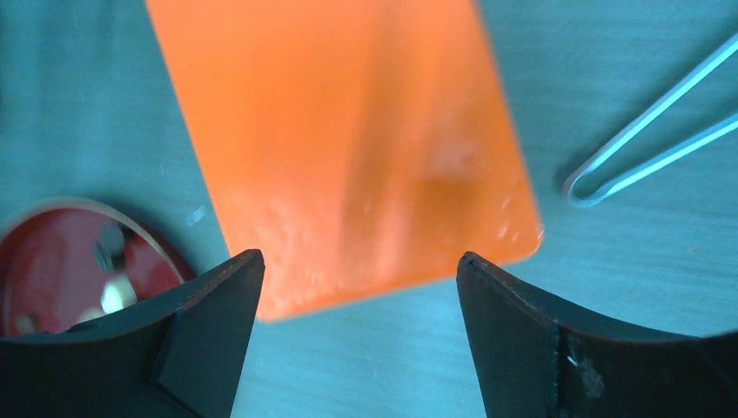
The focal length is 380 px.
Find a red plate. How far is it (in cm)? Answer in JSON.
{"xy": [55, 278], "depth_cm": 39.7}
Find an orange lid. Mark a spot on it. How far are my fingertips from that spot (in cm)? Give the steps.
Where the fingertips would meet: at (356, 259), depth ≈ 14.9 cm
Orange lid: at (339, 91), depth ≈ 22.9 cm
Ahead = object depth − fingertip depth = 22.9 − 14.9 = 8.0 cm
Right of the fingertips ≈ -1.2 cm
Down from the fingertips ≈ -9.2 cm
Straight-line distance = √(ahead² + right² + down²) = √(8.0² + (-1.2)² + (-9.2)²) = 12.3 cm
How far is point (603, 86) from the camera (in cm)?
25.3
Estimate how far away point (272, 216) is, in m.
0.249
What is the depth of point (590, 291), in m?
0.266
